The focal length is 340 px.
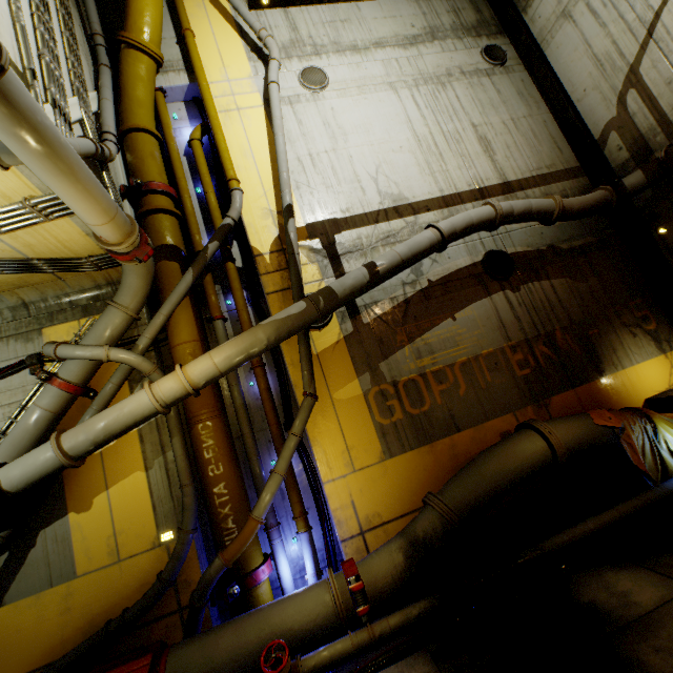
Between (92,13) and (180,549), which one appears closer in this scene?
(180,549)

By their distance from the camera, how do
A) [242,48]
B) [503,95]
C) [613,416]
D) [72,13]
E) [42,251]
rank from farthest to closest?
[503,95] > [242,48] > [72,13] > [613,416] > [42,251]

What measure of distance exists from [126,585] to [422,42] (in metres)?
14.8

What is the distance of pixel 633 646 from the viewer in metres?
3.42

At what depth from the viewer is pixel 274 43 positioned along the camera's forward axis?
27.6ft

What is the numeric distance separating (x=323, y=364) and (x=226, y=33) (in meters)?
9.38

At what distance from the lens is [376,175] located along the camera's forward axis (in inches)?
334

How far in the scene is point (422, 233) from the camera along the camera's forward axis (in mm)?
6832

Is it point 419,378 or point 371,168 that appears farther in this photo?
point 371,168

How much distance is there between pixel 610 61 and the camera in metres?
8.28

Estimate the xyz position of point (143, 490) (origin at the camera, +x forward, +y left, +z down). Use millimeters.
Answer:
(6043, 3465, 2767)

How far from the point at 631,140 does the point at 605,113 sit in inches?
41.9

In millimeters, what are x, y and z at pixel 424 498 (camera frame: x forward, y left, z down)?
(5766, -1504, 2784)

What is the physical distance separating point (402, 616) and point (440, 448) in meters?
3.03

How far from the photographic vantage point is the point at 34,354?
6312mm

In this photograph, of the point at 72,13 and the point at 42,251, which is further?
the point at 72,13

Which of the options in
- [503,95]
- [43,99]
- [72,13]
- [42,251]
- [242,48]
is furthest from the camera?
[503,95]

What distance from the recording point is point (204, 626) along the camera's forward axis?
5.64 metres

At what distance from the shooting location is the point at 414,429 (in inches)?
273

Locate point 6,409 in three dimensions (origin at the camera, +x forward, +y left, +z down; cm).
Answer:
(610, 598, 133)

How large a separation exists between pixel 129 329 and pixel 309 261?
3964 millimetres

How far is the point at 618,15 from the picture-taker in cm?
788

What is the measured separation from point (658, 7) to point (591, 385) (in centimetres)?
824
